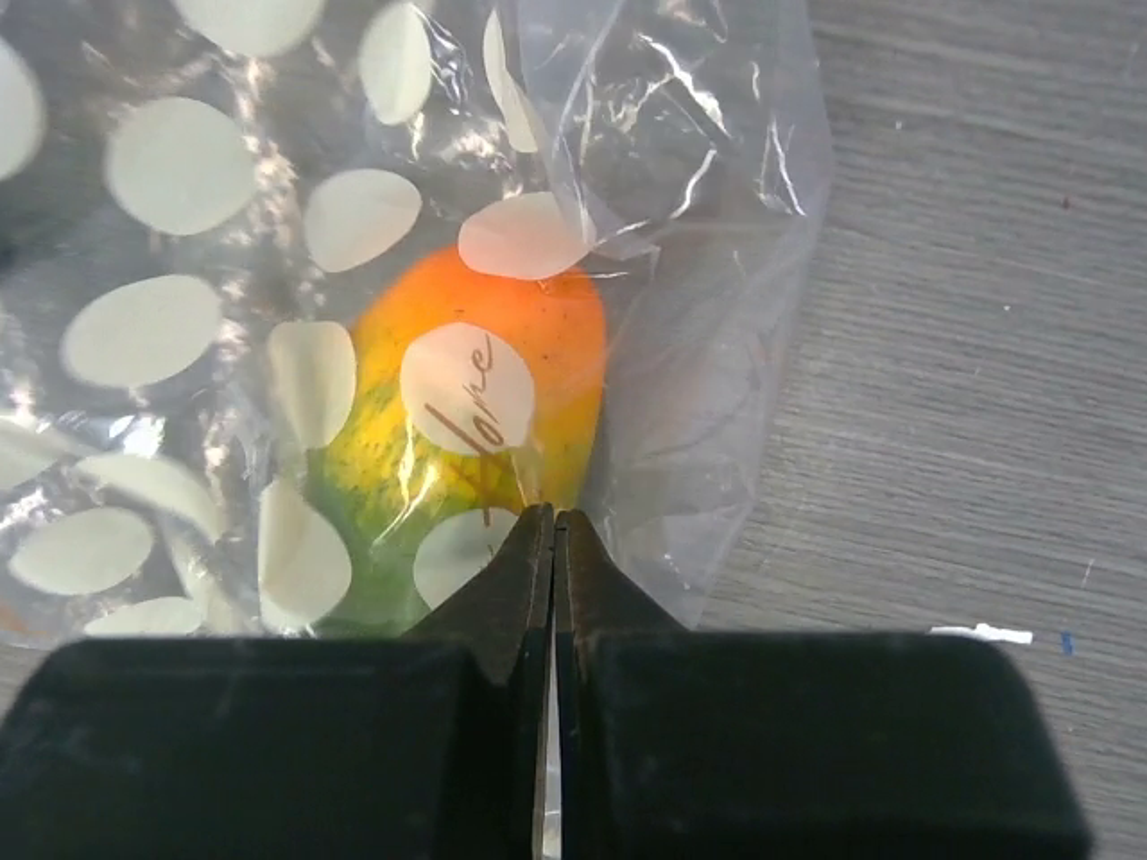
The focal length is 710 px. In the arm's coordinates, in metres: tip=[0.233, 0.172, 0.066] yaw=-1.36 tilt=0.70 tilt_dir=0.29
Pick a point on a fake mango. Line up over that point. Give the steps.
Fake mango: pixel (472, 421)
Spot straight below the gripper: (560, 498)
Gap right in the picture ≈ -0.018 m
Gap up in the picture ≈ 0.019 m
Picture right, in the arm's axes = (cos(yaw), sin(yaw)) = (cos(-1.36), sin(-1.36)) = (0.209, -0.978)
Picture up, in the arm's axes = (-sin(yaw), cos(yaw)) = (0.978, 0.209)
Move = gap right · picture right + gap up · picture up = -0.018 · (0.209, -0.978) + 0.019 · (0.978, 0.209) = (0.015, 0.022) m
Goal = tip + move = (0.233, 0.172) + (0.015, 0.022) = (0.248, 0.194) m
Length of the move = √(0.015² + 0.022²) = 0.027 m
Lined up to begin with (within 0.02 m)? 0.027 ≥ 0.02, so no
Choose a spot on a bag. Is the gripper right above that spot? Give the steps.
Bag: pixel (368, 276)
Spot straight below the gripper: (560, 498)
Gap right in the picture ≈ -0.051 m
Gap up in the picture ≈ 0.053 m
Picture right, in the arm's axes = (cos(yaw), sin(yaw)) = (cos(-1.36), sin(-1.36)) = (0.209, -0.978)
Picture up, in the arm's axes = (-sin(yaw), cos(yaw)) = (0.978, 0.209)
Move = gap right · picture right + gap up · picture up = -0.051 · (0.209, -0.978) + 0.053 · (0.978, 0.209) = (0.041, 0.061) m
Goal = tip + move = (0.233, 0.172) + (0.041, 0.061) = (0.274, 0.233) m
Length of the move = √(0.041² + 0.061²) = 0.073 m
Lined up (within 0.02 m)? 0.073 ≥ 0.02, so no
